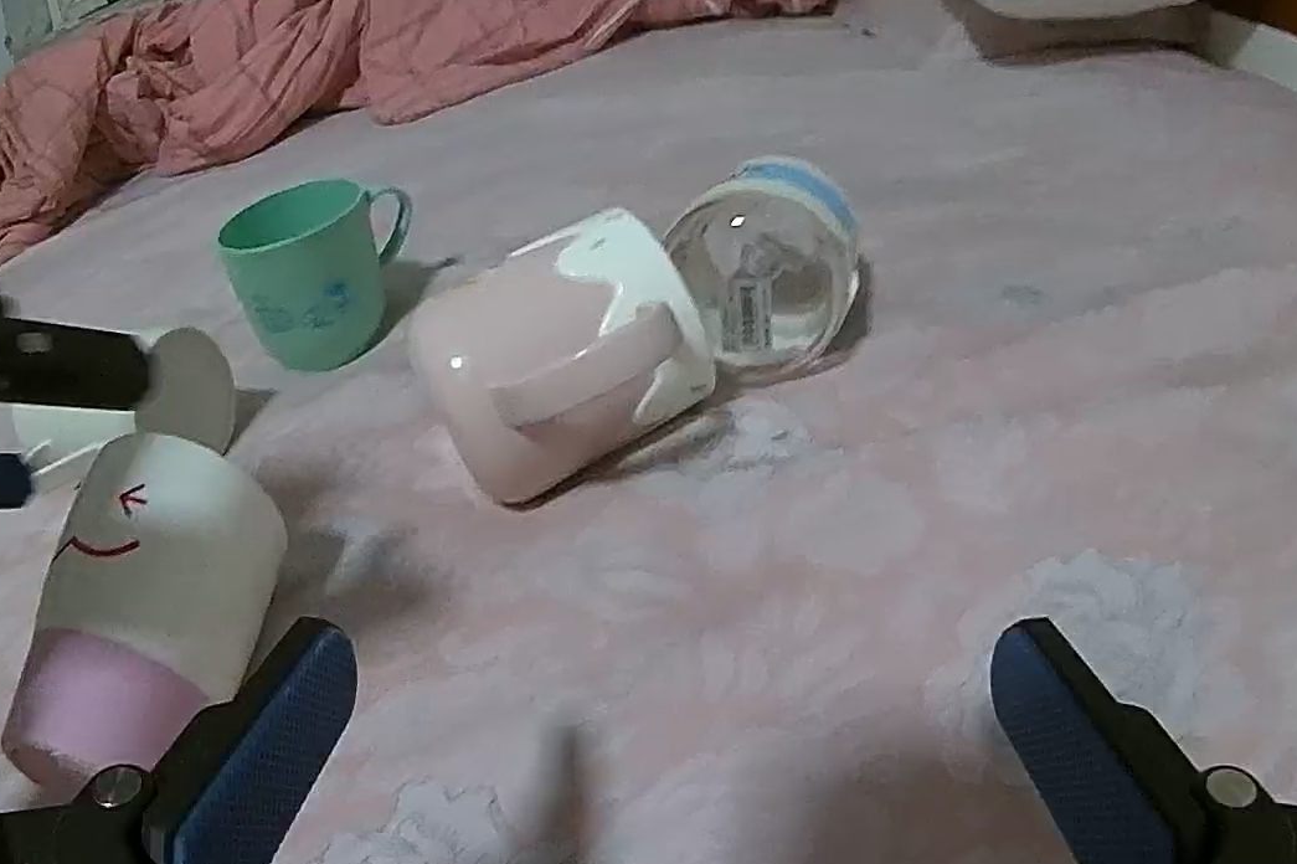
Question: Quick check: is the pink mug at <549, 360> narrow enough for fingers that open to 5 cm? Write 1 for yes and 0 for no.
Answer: 0

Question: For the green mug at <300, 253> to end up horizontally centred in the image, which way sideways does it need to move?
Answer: right

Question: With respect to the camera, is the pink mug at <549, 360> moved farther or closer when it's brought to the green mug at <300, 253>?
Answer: farther

